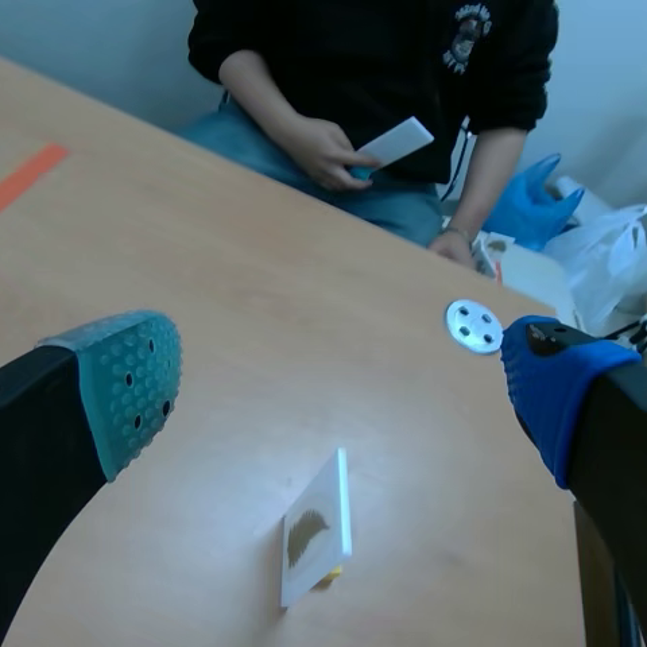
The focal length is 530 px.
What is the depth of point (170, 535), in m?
0.351
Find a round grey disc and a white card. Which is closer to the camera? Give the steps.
Round grey disc: pixel (473, 326), depth ≈ 59.7 cm
White card: pixel (407, 135), depth ≈ 79.0 cm
Comparison: 59.7 < 79.0
Answer: round grey disc
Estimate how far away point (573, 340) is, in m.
0.106
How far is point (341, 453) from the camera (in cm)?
32.5
